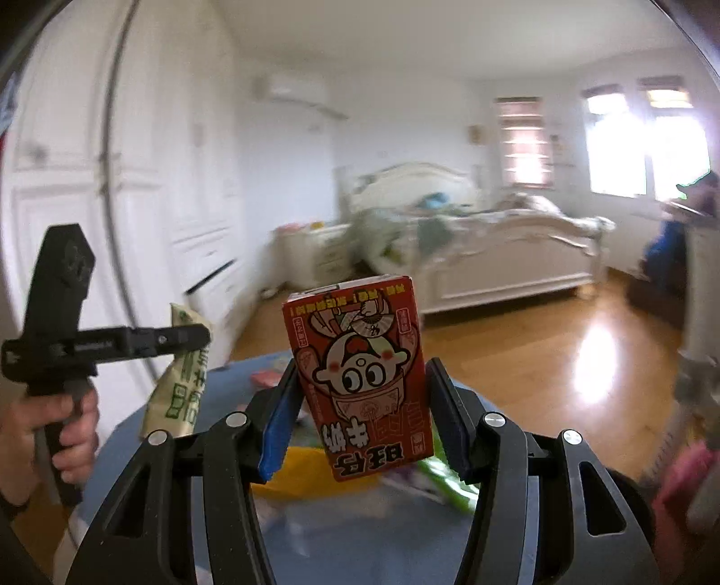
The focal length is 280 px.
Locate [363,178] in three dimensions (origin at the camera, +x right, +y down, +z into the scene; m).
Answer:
(0.033, -1.534, 3.263)

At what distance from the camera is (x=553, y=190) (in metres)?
2.96

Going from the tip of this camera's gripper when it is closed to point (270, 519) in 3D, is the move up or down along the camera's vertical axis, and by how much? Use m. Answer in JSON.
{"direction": "down", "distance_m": 0.186}

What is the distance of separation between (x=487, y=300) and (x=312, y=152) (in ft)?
8.22

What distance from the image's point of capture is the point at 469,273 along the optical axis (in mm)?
1581

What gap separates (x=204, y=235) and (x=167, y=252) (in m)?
0.46

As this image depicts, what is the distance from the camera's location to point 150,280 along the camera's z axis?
0.81 metres

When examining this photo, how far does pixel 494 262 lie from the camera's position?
1.58m

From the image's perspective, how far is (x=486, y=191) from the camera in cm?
353.5

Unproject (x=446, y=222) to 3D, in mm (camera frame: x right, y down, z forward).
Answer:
(471, -425, 1436)

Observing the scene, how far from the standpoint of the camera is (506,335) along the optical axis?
1532 mm

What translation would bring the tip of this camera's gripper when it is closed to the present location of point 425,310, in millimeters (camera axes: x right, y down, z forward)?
(385, 24, 1490)

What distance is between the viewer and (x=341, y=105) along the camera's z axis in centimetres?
289.4

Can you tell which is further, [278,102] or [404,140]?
[404,140]

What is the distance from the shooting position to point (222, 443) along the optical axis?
6.6cm

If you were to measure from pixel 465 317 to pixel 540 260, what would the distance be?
69.3 cm

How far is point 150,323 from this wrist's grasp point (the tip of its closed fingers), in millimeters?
998

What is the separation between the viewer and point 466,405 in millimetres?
87

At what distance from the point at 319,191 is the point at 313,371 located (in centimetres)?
326.1

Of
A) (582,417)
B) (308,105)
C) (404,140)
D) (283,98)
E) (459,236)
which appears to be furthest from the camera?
(404,140)

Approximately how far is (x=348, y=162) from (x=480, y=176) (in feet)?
6.21

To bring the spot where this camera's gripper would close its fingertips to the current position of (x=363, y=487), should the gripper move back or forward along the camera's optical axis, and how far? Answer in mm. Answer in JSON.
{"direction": "forward", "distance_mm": 113}

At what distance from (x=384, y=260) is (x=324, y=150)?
71.36 inches

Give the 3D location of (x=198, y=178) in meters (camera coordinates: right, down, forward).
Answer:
(-0.932, -0.700, 1.285)

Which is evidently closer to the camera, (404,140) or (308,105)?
(308,105)

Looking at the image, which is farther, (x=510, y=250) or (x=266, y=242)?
(x=266, y=242)

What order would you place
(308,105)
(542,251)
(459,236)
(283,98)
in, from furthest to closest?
(308,105) → (283,98) → (542,251) → (459,236)
